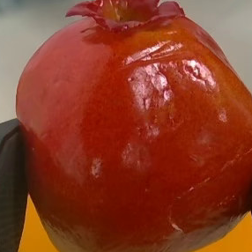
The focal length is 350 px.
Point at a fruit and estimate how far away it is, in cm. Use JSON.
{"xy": [143, 129], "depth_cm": 7.1}
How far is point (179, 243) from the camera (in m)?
0.077
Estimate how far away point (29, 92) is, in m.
0.087
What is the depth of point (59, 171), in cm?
7.5
